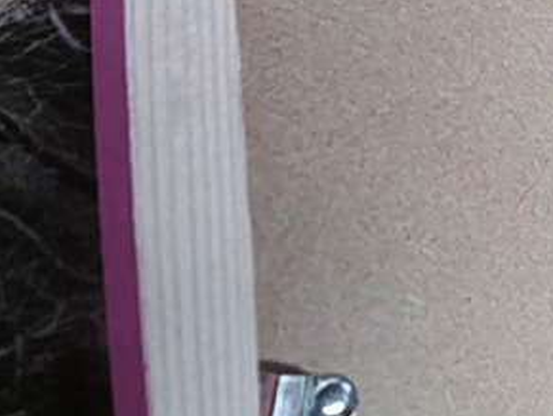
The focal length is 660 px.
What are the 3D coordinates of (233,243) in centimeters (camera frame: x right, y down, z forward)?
(-0.5, 0.5, 8.3)

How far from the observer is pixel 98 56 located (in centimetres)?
8.6

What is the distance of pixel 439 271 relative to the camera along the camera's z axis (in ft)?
0.350

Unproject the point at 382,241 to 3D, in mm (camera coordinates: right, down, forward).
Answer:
(17, 5, 102)

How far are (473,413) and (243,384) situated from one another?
0.163 feet

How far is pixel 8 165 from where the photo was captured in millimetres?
83

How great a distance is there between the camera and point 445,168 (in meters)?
0.109

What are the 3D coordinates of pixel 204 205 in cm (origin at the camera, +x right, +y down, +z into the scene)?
(-0.9, 0.0, 8.2)

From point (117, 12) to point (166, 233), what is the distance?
3.0 centimetres

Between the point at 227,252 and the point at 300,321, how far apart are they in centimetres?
1.9

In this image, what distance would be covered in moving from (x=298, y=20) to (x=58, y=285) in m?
0.053

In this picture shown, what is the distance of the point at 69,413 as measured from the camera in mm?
85

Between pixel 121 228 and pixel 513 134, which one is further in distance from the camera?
pixel 513 134

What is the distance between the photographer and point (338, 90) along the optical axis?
10.0 centimetres

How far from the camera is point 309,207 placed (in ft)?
0.318

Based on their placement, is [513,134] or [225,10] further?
[513,134]

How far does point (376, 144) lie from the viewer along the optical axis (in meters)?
0.103

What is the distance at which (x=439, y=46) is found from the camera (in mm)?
110

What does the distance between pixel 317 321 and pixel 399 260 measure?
0.017m

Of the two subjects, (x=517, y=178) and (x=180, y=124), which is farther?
(x=517, y=178)
